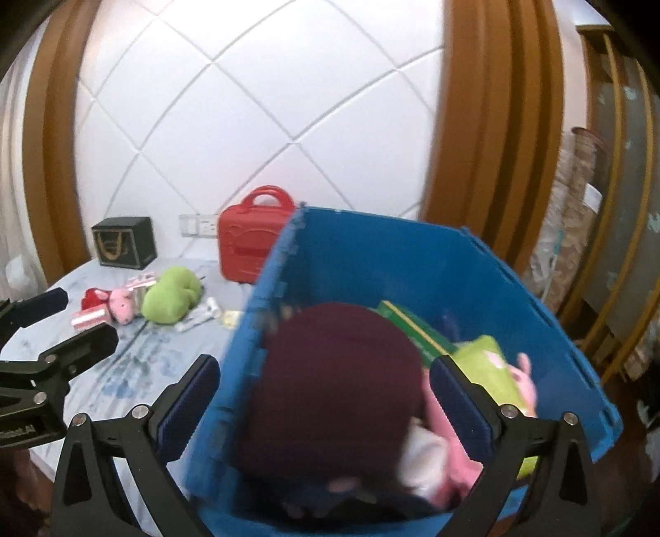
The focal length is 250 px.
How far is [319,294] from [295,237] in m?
0.276

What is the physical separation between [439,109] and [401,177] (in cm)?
27.0

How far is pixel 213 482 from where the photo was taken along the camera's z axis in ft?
0.315

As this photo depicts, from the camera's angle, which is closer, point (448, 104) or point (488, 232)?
point (448, 104)

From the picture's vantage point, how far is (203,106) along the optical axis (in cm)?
60.8

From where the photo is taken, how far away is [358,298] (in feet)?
2.129

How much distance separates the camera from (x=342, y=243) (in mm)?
578

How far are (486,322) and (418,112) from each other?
2.137 feet

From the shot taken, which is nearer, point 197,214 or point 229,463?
point 229,463

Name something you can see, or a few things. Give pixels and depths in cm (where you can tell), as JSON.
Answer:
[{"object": "dark maroon cloth", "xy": [338, 372]}, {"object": "green book", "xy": [413, 326], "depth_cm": 30.0}, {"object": "blue bin", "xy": [371, 264], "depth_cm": 60.1}, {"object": "lime-green packet", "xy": [491, 364], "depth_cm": 19.8}]

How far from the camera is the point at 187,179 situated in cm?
73.5

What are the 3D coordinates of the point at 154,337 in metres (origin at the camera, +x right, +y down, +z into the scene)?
(-0.431, 0.140, 0.531)

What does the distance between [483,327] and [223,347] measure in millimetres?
555

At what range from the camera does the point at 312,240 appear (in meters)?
0.574

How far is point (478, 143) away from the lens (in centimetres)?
56.3

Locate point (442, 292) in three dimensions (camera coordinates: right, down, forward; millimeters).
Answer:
(293, 26, 587)

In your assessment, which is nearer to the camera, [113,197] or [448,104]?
[448,104]

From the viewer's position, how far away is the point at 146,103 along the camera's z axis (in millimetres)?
562
